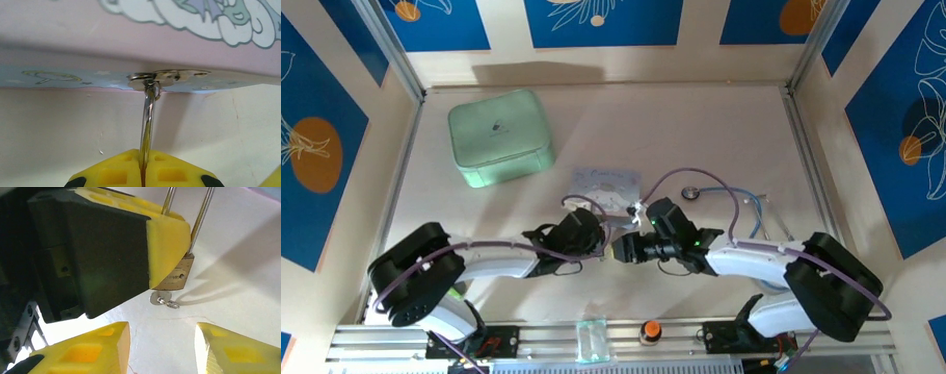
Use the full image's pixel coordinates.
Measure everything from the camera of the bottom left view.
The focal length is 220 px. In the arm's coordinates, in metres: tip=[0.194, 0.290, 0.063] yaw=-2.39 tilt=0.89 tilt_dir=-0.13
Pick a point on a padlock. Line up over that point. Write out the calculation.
Padlock: at (176, 278)
Going straight down, the gripper lands at: (215, 320)
Error right in the picture ≈ -0.017 m
Error up in the picture ≈ 0.027 m
Picture right, in the arm's axes = (cos(yaw), sin(yaw)) = (cos(-2.39), sin(-2.39)) = (-0.731, -0.683)
Picture up, in the arm's axes = (-sin(yaw), cos(yaw)) = (0.683, -0.731)
Move = error right · picture right + error up · picture up = -0.017 · (-0.731, -0.683) + 0.027 · (0.683, -0.731) = (0.031, -0.008) m
Target = tip + move = (0.194, 0.290) + (0.031, -0.008) = (0.225, 0.282) m
Distance to move = √(0.031² + (-0.008)²) = 0.032 m
Lined up already (within 0.02 m)? 0.032 ≥ 0.02, so no
